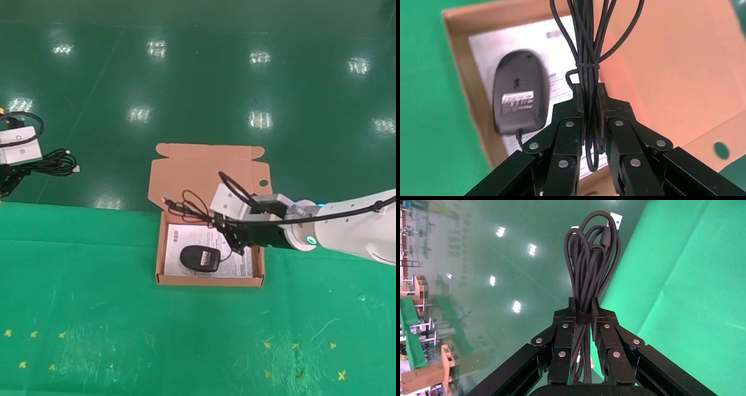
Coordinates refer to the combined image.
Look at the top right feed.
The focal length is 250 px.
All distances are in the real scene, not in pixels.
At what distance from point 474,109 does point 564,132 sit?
0.203 m

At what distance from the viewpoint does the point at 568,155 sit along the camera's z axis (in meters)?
0.094

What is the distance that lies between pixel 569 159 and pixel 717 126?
31.6cm

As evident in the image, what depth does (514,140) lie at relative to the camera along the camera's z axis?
0.973 ft

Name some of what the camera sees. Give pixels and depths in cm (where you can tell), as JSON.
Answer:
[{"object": "cord", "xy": [594, 24]}, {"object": "mouse", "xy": [520, 92], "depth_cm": 27.0}]

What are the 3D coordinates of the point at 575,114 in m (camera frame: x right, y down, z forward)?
(0.001, 0.008, 0.124)

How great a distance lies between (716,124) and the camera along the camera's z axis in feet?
1.109

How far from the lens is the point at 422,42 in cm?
27.9

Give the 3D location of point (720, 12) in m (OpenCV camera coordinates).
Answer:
(0.224, -0.130, 0.373)

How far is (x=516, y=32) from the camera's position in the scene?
32.4cm

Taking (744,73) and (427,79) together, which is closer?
(427,79)

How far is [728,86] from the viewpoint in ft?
1.165

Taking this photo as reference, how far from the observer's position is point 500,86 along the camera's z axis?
0.880ft

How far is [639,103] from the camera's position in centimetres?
31.2

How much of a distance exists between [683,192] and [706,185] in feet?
0.038

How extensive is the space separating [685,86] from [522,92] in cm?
21.4
